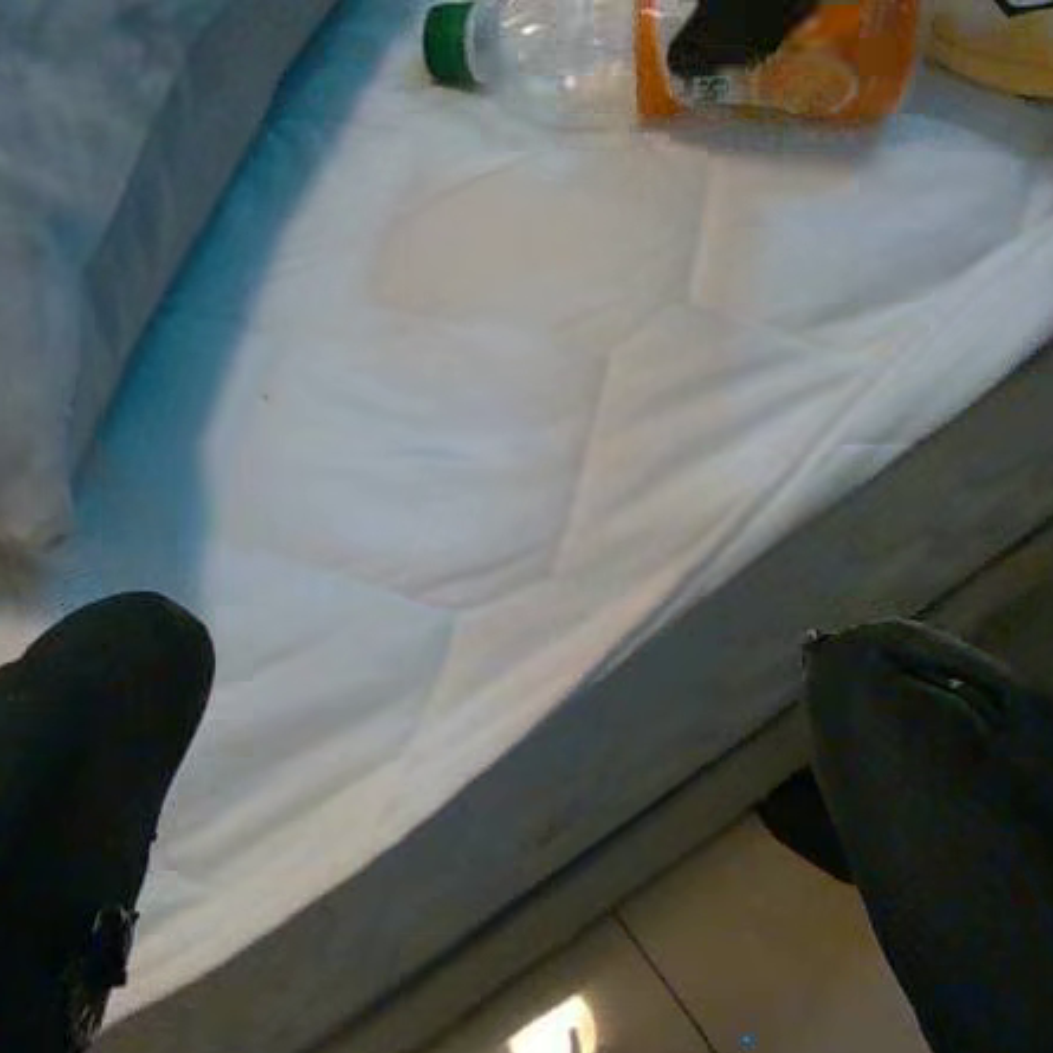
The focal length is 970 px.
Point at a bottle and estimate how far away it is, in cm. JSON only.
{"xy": [580, 65], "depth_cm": 38.0}
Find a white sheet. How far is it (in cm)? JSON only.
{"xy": [491, 384], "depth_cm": 34.4}
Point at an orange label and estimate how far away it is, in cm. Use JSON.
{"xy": [843, 65], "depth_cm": 34.2}
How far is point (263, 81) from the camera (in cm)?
36.7
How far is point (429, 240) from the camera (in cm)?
36.9
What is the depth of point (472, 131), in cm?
38.6
